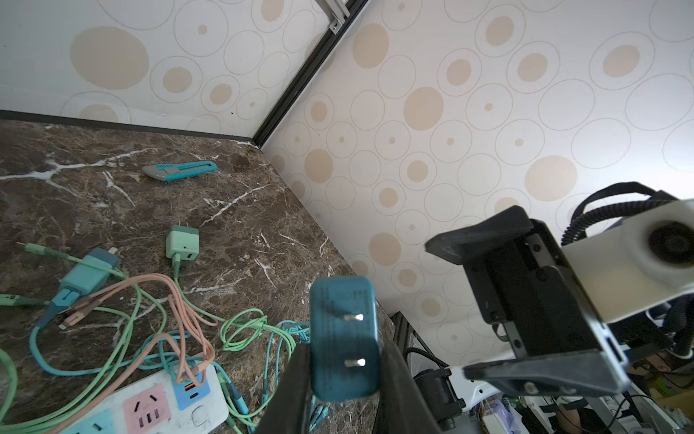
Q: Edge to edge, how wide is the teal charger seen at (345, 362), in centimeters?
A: 2.1
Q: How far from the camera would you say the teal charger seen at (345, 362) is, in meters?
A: 0.075
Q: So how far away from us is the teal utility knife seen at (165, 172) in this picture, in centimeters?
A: 44.3
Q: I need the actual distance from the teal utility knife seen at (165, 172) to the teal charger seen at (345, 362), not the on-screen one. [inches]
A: 19.9
